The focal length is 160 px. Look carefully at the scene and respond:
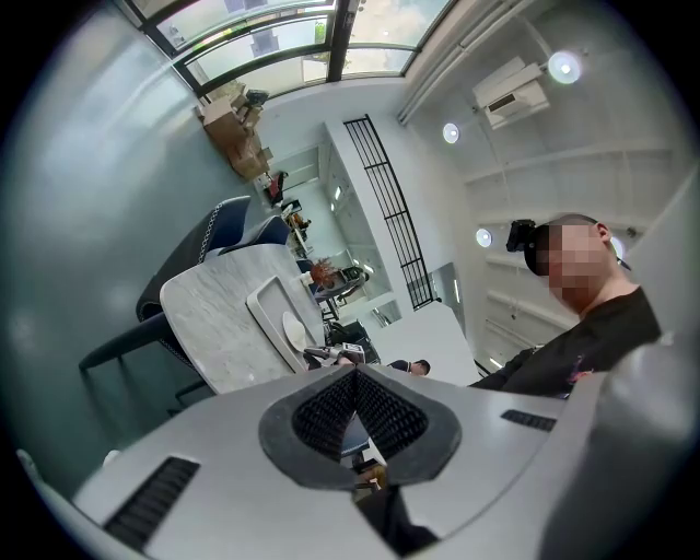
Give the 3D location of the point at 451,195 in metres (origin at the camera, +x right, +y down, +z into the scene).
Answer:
(3.064, -2.700, 4.344)

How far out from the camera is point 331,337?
11.998ft

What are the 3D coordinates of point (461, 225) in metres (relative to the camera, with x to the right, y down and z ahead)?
(3.486, -1.809, 4.610)

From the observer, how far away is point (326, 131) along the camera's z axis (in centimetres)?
369.1

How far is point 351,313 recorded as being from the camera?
15.067 ft

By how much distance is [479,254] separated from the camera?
4.843 meters

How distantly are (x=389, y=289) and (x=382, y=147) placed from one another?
4169 mm

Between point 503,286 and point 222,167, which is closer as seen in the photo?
point 222,167

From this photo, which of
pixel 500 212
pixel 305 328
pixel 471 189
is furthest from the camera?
pixel 471 189

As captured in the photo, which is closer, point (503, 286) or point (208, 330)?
point (208, 330)

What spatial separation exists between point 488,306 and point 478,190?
13.637ft

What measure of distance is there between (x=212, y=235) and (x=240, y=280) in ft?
0.484

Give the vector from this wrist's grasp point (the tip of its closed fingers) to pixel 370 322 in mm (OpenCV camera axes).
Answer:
(595, 1301, 5355)

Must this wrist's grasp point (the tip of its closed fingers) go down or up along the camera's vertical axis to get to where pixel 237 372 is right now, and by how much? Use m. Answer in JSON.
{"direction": "down", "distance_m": 0.117}

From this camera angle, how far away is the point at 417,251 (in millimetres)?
4707

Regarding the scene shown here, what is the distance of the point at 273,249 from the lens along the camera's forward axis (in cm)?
81.7

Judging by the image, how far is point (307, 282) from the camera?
114.8 cm

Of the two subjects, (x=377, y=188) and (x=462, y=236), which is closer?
(x=377, y=188)

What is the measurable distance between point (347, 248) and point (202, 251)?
6.252 metres

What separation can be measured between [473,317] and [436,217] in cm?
399.7

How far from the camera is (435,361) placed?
3092 millimetres

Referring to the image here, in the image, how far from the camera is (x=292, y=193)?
5.586m

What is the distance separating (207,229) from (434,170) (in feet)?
18.897

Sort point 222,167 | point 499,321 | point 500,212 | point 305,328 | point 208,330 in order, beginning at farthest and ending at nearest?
1. point 499,321
2. point 500,212
3. point 222,167
4. point 305,328
5. point 208,330

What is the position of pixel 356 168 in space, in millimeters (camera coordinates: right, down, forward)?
(100, -3086, 3992)

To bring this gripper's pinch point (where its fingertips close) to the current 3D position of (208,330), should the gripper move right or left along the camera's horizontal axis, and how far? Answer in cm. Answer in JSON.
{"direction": "left", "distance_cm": 26.0}

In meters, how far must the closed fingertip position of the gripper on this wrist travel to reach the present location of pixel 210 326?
0.294
